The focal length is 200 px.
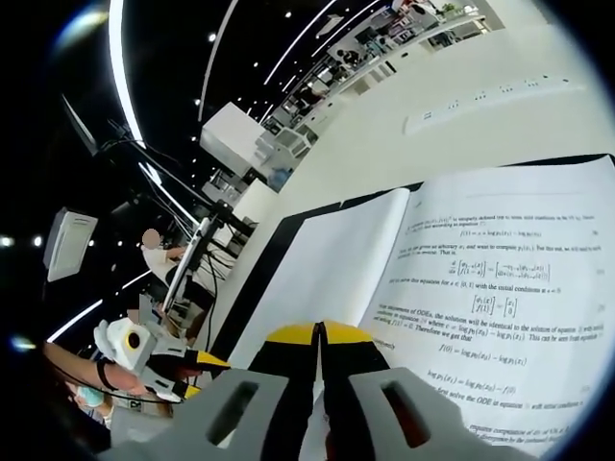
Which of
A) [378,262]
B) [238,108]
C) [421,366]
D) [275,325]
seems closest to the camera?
[421,366]

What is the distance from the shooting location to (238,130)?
3.828 metres

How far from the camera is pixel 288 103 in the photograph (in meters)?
4.311

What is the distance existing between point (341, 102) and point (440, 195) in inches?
96.00

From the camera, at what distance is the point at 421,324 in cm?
8.2

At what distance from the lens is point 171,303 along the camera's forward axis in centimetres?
39.1

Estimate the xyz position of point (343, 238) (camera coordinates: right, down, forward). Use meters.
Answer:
(0.027, 0.004, 0.193)

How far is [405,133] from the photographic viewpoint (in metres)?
0.236

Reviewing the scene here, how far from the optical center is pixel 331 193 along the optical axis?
29.9cm

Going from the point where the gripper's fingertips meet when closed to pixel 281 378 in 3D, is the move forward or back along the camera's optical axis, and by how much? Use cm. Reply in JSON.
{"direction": "back", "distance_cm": 7.0}

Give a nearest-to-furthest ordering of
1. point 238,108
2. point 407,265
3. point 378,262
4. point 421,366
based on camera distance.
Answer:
point 421,366, point 407,265, point 378,262, point 238,108

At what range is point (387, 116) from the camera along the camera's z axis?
1.061 feet

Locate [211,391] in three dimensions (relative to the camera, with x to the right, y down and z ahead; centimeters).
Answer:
(-3.3, 4.9, 4.3)

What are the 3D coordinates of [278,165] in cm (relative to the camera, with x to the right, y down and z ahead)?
(-73.7, -136.4, 379.3)

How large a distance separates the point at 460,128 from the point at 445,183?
104mm

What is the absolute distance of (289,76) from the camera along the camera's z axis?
412.6cm

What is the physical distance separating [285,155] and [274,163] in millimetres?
547

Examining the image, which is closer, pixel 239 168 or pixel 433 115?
pixel 433 115

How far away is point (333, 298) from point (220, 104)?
510.7 cm

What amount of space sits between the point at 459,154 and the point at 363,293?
147 mm

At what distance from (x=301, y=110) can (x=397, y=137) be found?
198.16 inches

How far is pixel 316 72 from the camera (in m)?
3.934

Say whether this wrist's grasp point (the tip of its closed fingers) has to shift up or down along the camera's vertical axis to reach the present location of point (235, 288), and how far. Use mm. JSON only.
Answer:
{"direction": "down", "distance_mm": 51}

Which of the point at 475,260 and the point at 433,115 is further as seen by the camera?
the point at 433,115

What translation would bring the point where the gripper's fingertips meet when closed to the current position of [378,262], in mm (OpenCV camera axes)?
(38, -43, 7)

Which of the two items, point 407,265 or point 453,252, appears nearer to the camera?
point 453,252

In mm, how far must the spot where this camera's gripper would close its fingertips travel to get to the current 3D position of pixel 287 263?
147
